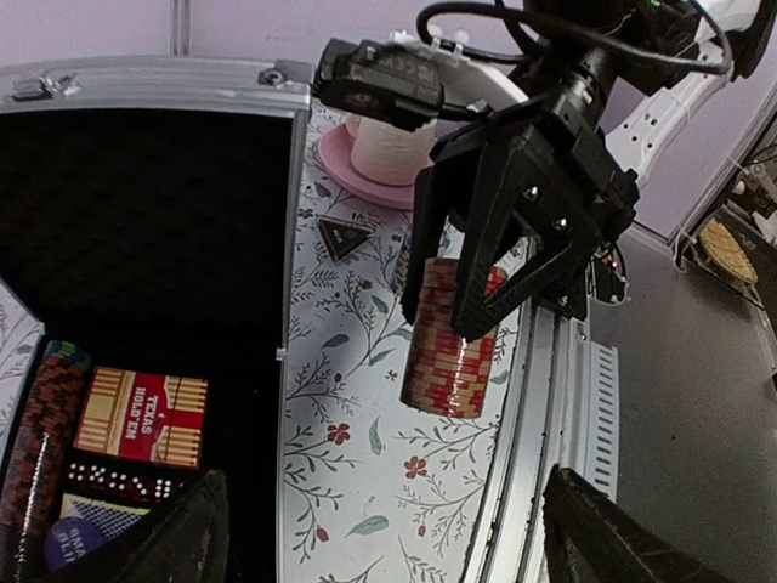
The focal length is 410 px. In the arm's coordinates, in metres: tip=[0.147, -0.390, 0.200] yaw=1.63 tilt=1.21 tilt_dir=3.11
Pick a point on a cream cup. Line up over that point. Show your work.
Cream cup: pixel (391, 148)
Going straight down, the gripper lands at: (317, 559)
Error right in the picture: about 0.039 m
Error up in the picture: about 0.416 m
Picture right, in the arm's axes = (cos(yaw), sin(yaw)) = (cos(1.63), sin(1.63)) = (-0.059, 0.998)
Picture up, in the arm's axes = (-sin(yaw), cos(yaw)) = (-0.998, -0.059)
Move = error right * picture right + error up * picture up = 0.039 * (-0.059, 0.998) + 0.416 * (-0.998, -0.059) = (-0.417, 0.014) m
Goal = tip + move = (0.147, -0.390) + (-0.417, 0.014) = (-0.270, -0.376) m
Distance to move = sqrt((-0.417)^2 + 0.014^2) = 0.417 m
Lined up before moving (within 0.02 m)? 0.417 >= 0.02, so no
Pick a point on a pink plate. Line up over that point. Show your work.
Pink plate: pixel (351, 182)
Going straight down, the gripper lands at: (317, 559)
Error right in the picture: about 0.000 m
Error up in the picture: about 0.398 m
Picture right, in the arm's axes = (cos(yaw), sin(yaw)) = (cos(1.63), sin(1.63)) = (-0.059, 0.998)
Picture up, in the arm's axes = (-sin(yaw), cos(yaw)) = (-0.998, -0.059)
Move = error right * picture right + error up * picture up = 0.000 * (-0.059, 0.998) + 0.398 * (-0.998, -0.059) = (-0.397, -0.023) m
Goal = tip + move = (0.147, -0.390) + (-0.397, -0.023) = (-0.250, -0.413) m
Distance to move = sqrt((-0.397)^2 + (-0.023)^2) = 0.398 m
Lined up before moving (within 0.02 m)? 0.398 >= 0.02, so no
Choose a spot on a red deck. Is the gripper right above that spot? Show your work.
Red deck: pixel (140, 419)
Going straight down, the gripper lands at: (317, 559)
Error right in the picture: about -0.130 m
Error up in the picture: about 0.070 m
Picture right, in the arm's axes = (cos(yaw), sin(yaw)) = (cos(1.63), sin(1.63)) = (-0.059, 0.998)
Picture up, in the arm's axes = (-sin(yaw), cos(yaw)) = (-0.998, -0.059)
Move = error right * picture right + error up * picture up = -0.130 * (-0.059, 0.998) + 0.070 * (-0.998, -0.059) = (-0.062, -0.134) m
Goal = tip + move = (0.147, -0.390) + (-0.062, -0.134) = (0.085, -0.524) m
Distance to move = sqrt((-0.062)^2 + (-0.134)^2) = 0.148 m
Lined up (within 0.02 m)? 0.148 >= 0.02, so no
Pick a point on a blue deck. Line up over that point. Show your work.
Blue deck: pixel (112, 520)
Going straight down, the gripper lands at: (317, 559)
Error right in the picture: about -0.131 m
Error up in the picture: about -0.002 m
Picture right, in the arm's axes = (cos(yaw), sin(yaw)) = (cos(1.63), sin(1.63)) = (-0.059, 0.998)
Picture up, in the arm's axes = (-sin(yaw), cos(yaw)) = (-0.998, -0.059)
Move = error right * picture right + error up * picture up = -0.131 * (-0.059, 0.998) + (-0.002) * (-0.998, -0.059) = (0.010, -0.131) m
Goal = tip + move = (0.147, -0.390) + (0.010, -0.131) = (0.157, -0.521) m
Distance to move = sqrt(0.010^2 + (-0.131)^2) = 0.131 m
Lined up before moving (within 0.02 m)? 0.131 >= 0.02, so no
